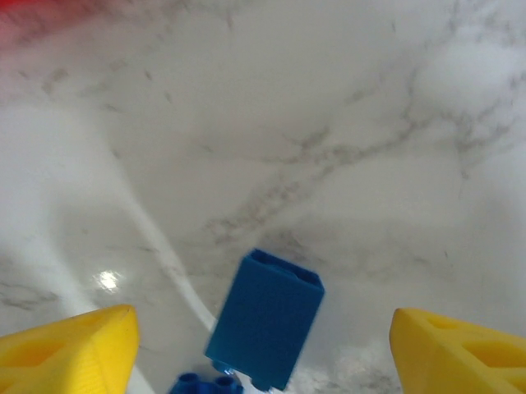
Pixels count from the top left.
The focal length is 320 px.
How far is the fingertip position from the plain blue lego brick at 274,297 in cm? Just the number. 2.0
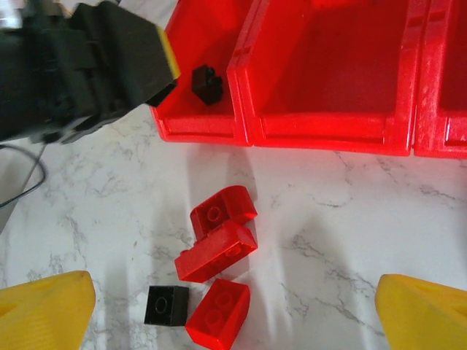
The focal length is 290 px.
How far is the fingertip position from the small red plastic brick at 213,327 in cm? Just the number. 13.4
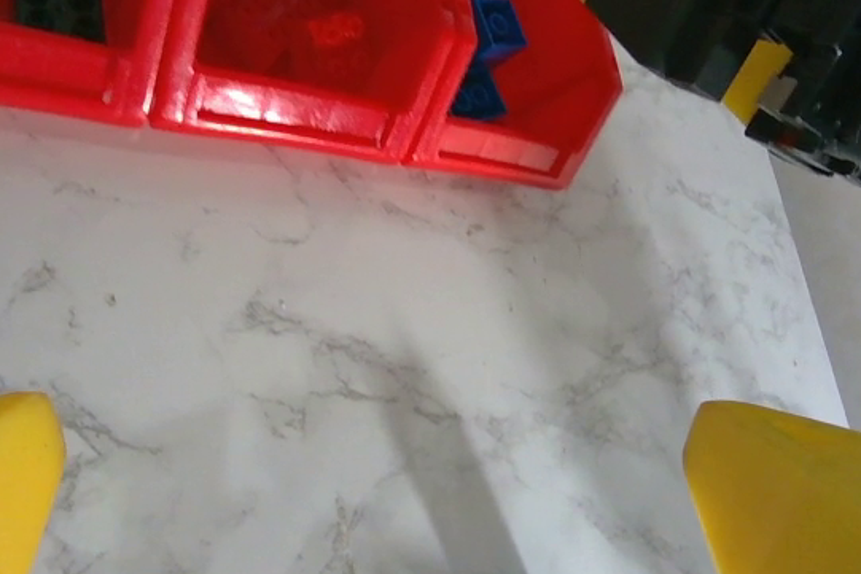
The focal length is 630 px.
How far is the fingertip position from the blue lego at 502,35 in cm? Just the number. 30.8
